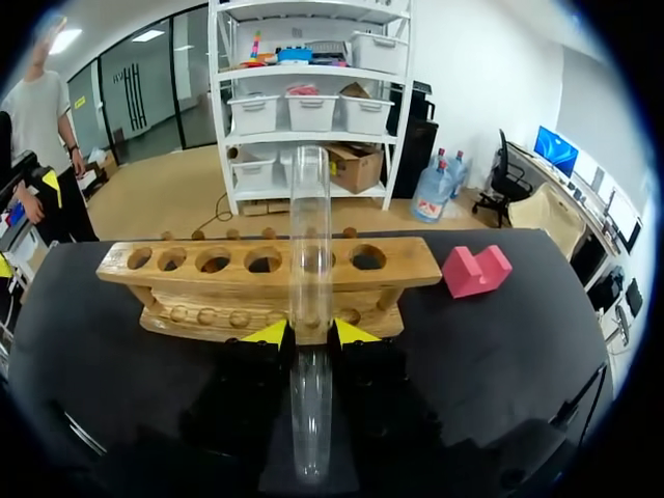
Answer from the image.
1. How much distance separates the camera from the pink block located at (475,269) (centimeters)?
Looks like 18 cm.
2. What's the depth of pixel (198,161) in this frame (centimeters)?
I'd estimate 231 cm.
3. Which of the two, the wooden rack located at (270,275) or pixel (338,199), is further from the camera?
Pixel (338,199) is farther.
4. If I'm looking through this camera, how far away is pixel (260,159) (centimeters)?
I'd say 134 cm.
5. What's the camera depth reading for pixel (344,190) (centimeters)?
I'd estimate 151 cm.
6. what is distance of pixel (276,156) to the camera
Use centimeters.
Maybe 139 cm.
7. Looking at this photo, would you say pixel (171,251) is nearer to the camera than pixel (472,183)? Return a boolean.
true
8. Please determine how far apart the wooden rack located at (270,275) and the pink block located at (475,269) are. Use centimeters.
Roughly 20 cm in a straight line.
